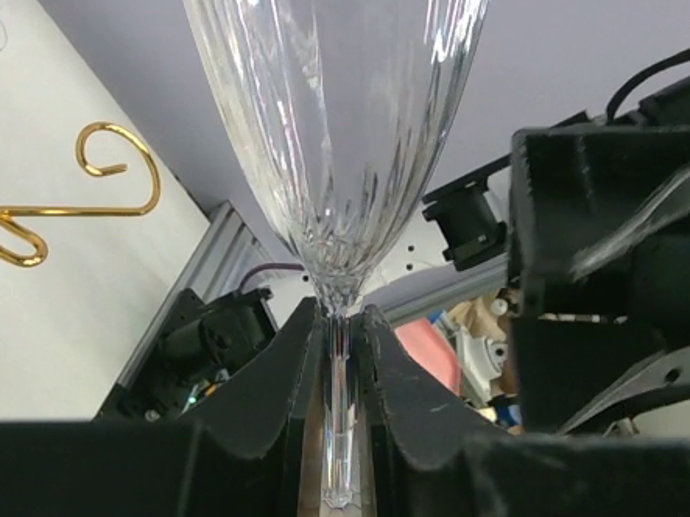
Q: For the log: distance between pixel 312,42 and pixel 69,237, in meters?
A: 0.604 meters
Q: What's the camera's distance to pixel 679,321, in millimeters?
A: 252 millimeters
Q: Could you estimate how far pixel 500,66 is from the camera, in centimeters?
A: 73.8 centimeters
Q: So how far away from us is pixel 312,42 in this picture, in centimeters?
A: 8.9 centimeters
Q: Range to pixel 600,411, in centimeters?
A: 23.4 centimeters
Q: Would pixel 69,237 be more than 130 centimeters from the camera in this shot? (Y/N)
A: N
